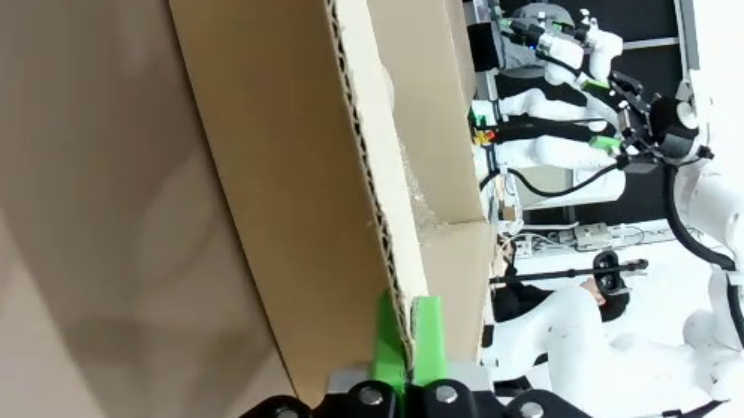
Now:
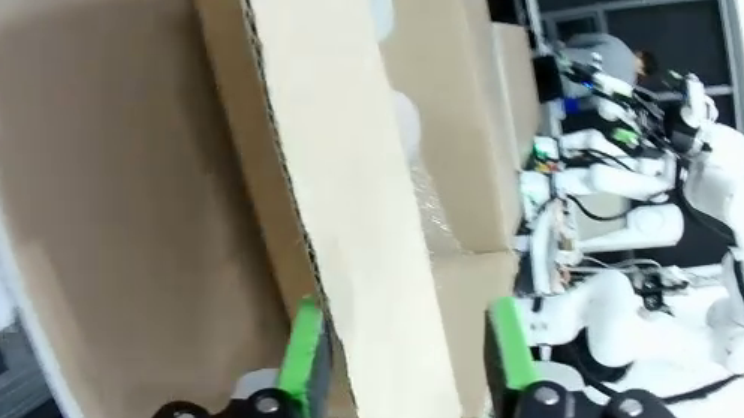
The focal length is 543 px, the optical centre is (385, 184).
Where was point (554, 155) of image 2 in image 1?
[492, 120]
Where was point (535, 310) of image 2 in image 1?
[485, 344]
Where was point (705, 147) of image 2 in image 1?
[704, 152]
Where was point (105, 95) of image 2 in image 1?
out of view
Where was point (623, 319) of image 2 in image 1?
[590, 351]
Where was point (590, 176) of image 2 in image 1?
[535, 147]
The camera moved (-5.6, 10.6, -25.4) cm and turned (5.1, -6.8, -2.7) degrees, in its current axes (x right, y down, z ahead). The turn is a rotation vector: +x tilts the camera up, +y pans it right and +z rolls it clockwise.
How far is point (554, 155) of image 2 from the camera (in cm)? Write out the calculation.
Match in image 1: (492, 120)
Lens distortion: small
Corrected for the turn = (492, 120) rotated by (-5.1, 6.8, 2.7) degrees = (562, 174)
Shift in y = 174 − 155 = 19 px
Pixels from centre = 174 − 184 = -10 px
Depth = (focal length × move down − pixels from centre × move ahead) ÷ shift = (543 × 10.6 − (-10) × (-25.4)) ÷ 19 = (5755.8 − 254) ÷ 19 = 5501.8 ÷ 19 = 289.6 cm
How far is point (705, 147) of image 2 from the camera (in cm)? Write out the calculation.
Match in image 1: (704, 152)
Lens distortion: too large to triangulate
Estimated depth ≈ 91.6 cm
